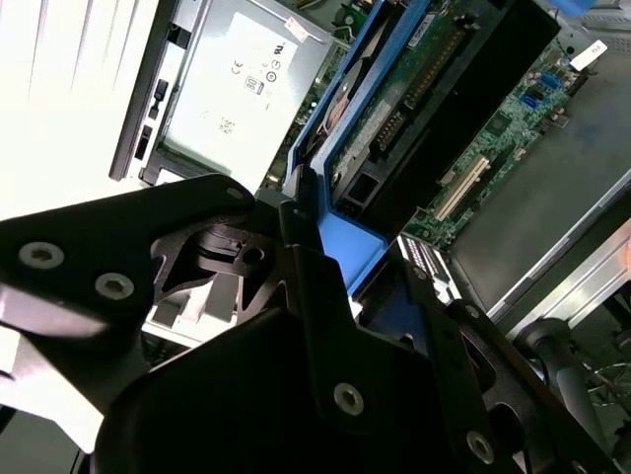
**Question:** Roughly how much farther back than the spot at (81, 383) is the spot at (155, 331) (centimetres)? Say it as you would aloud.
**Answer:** fifty-three centimetres

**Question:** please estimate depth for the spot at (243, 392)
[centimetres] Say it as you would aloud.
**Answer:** seven centimetres

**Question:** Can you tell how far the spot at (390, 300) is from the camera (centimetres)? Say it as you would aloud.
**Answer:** twelve centimetres

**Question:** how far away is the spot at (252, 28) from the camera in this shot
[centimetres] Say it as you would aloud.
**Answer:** twenty-four centimetres

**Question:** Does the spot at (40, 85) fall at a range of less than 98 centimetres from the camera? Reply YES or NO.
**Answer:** YES

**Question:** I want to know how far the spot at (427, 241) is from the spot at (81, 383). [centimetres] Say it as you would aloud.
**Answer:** forty-six centimetres

